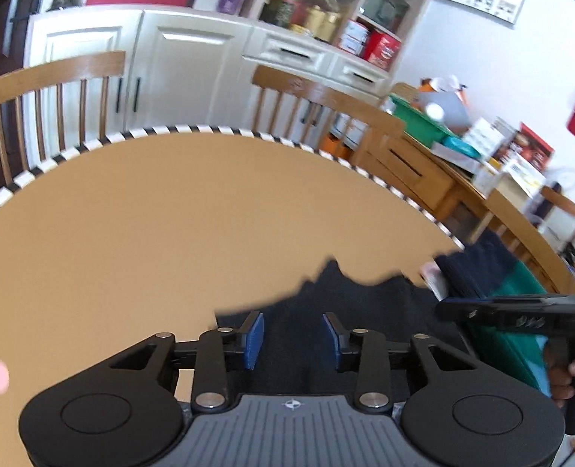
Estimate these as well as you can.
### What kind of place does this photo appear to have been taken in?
It appears to be a kitchen or dining area in a home.

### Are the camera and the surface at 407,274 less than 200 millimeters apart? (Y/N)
N

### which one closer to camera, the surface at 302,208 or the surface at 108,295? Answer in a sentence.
The surface at 108,295 is closer.

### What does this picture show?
A black gripper reaches toward dark crumpled fabric at the edge of a tan table with a black-and-white trim, with wooden chairs, white cabinets and assorted clutter behind it.

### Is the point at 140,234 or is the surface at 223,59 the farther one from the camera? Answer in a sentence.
I think the surface at 223,59.

